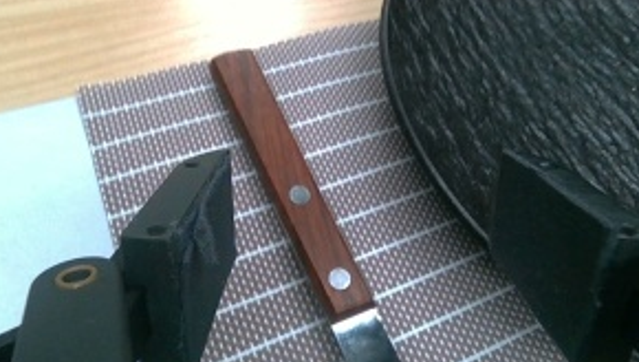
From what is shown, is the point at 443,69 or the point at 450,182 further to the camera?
the point at 443,69

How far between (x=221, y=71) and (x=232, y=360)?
0.301 feet

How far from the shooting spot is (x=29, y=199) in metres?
0.140

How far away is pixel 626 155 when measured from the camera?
0.540ft

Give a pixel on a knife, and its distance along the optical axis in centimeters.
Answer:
(296, 193), 14.1 centimeters

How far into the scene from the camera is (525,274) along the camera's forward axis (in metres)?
0.091

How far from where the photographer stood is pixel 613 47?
0.622 ft

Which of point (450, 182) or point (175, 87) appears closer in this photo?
point (450, 182)

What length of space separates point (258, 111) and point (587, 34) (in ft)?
0.449

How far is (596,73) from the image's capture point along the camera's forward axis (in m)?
0.181

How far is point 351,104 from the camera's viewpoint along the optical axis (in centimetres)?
17.2

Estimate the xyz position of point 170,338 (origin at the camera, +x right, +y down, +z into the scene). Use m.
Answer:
(-0.023, 0.024, 0.074)

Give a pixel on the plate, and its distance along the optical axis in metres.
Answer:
(607, 58), 0.186 metres

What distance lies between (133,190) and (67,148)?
0.087ft

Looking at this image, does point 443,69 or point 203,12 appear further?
point 203,12

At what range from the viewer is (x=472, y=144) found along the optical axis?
15.0cm

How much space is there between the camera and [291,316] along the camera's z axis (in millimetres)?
133

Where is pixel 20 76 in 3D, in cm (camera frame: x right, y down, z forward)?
(-11.8, -4.2, 18.7)

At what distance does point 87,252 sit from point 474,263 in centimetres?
11.5
